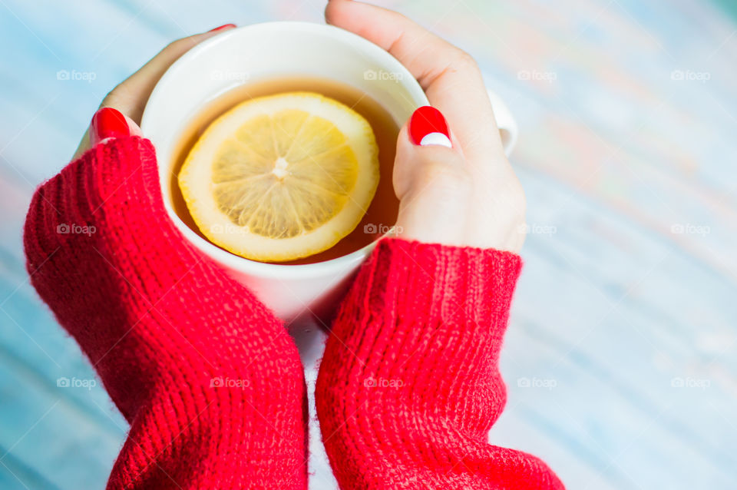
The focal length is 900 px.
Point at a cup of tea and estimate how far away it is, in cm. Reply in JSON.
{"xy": [276, 74], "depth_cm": 32.1}
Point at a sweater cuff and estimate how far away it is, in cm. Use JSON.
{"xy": [441, 281], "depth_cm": 28.5}
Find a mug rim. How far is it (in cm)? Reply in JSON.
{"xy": [251, 30], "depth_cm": 29.7}
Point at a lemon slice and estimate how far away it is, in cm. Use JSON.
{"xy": [282, 177], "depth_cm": 31.5}
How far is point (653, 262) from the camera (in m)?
0.423
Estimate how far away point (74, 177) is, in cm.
28.8
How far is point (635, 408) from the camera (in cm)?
40.9
